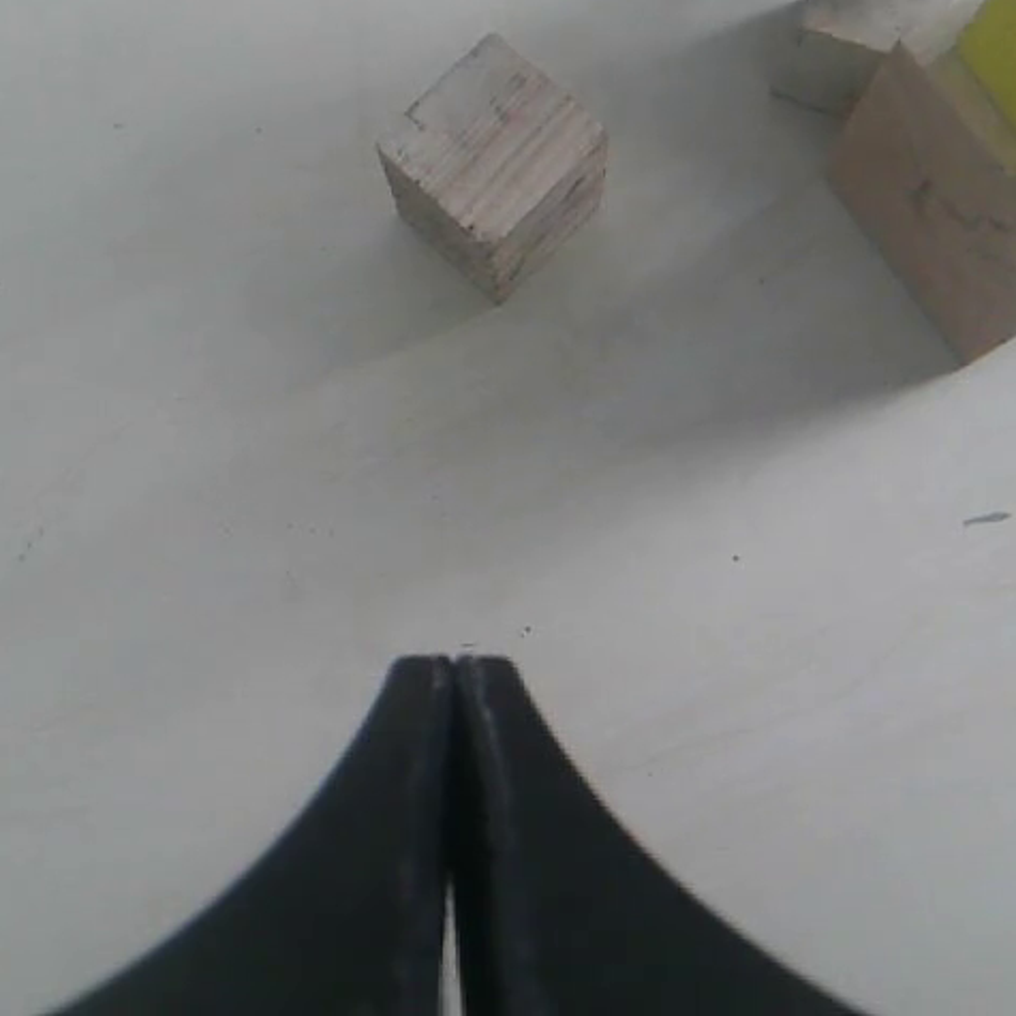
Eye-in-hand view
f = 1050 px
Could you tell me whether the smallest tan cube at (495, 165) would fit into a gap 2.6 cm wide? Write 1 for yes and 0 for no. 0
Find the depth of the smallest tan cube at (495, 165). Maybe 310 mm.
